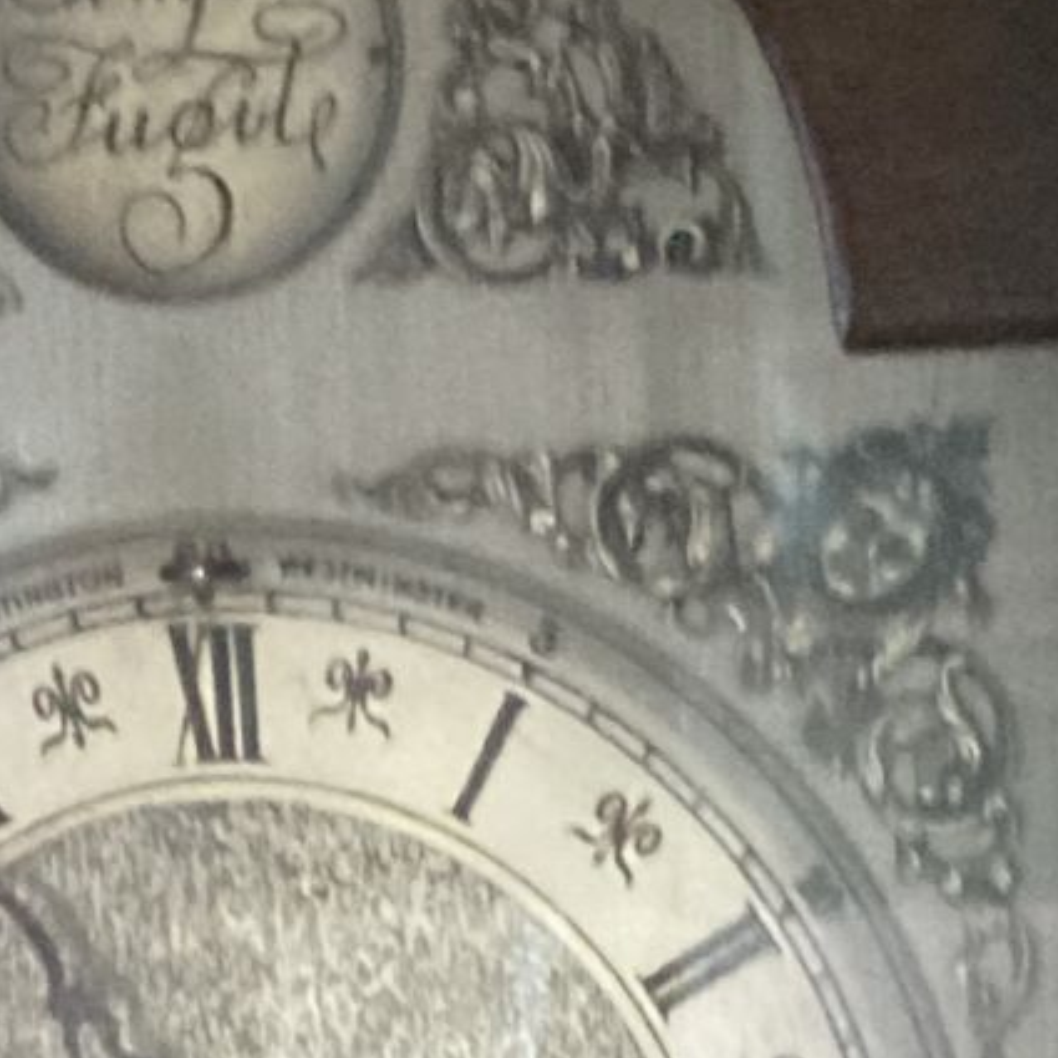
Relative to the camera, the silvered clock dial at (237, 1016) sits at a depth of 59.8 cm.
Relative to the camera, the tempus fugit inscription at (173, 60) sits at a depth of 58.6 cm.
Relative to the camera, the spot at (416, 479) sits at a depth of 58.5 cm.
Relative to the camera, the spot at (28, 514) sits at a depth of 59.6 cm.
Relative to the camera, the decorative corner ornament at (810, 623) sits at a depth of 58.1 cm.
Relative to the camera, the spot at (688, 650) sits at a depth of 58.4 cm.
